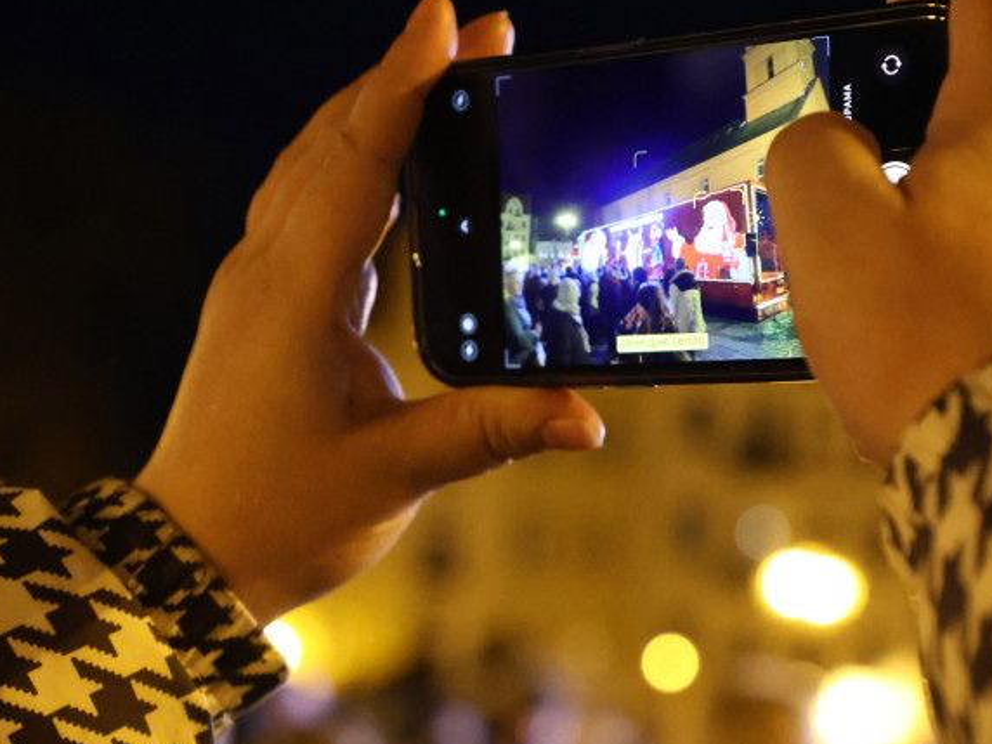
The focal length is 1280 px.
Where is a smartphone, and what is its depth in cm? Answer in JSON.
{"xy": [639, 198], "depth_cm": 32.1}
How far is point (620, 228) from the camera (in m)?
0.323
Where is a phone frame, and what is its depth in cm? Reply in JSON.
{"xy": [477, 188], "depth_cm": 33.1}
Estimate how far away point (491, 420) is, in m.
0.299
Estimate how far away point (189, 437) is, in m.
0.287
